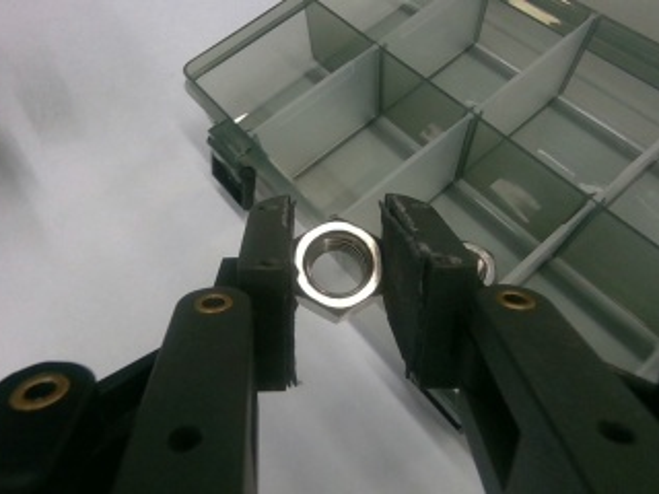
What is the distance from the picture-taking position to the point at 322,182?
0.656ft

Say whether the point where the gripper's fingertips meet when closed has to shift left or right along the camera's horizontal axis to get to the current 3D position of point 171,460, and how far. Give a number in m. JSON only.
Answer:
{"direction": "left", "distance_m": 0.019}

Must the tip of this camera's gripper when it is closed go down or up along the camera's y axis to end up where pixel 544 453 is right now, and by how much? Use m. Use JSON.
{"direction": "down", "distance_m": 0.018}

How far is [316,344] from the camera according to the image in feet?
0.560

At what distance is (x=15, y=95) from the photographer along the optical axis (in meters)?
0.247

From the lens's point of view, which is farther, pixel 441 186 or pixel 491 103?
pixel 441 186

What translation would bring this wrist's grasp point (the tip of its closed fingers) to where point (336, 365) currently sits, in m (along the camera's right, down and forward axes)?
(0.000, 0.037, 0.054)

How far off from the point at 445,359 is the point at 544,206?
0.101m

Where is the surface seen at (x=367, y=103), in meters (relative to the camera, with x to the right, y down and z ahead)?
(0.016, -0.063, 0.197)

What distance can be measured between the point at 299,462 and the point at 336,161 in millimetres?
124

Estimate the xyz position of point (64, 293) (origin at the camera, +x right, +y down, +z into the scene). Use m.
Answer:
(-0.116, 0.020, 0.190)

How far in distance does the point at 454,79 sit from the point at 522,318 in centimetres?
17.4

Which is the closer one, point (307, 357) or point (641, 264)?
point (641, 264)

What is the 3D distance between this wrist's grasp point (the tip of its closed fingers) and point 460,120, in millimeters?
78

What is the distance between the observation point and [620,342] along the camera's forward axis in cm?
16.0

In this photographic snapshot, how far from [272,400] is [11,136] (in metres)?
0.204

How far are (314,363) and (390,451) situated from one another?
40mm

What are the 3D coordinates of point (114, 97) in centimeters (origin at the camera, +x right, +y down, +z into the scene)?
(-11.7, -8.1, 23.7)

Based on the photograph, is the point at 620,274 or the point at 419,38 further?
the point at 419,38

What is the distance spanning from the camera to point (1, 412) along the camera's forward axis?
0.053m

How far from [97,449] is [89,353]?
136 mm

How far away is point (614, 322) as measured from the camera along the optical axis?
0.535ft

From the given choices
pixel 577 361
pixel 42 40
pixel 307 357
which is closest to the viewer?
pixel 577 361

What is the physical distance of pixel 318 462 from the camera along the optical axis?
153 mm

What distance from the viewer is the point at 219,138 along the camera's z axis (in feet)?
0.572

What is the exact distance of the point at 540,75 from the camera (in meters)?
0.172

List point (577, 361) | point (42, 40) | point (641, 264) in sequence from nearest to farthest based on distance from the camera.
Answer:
point (577, 361), point (641, 264), point (42, 40)
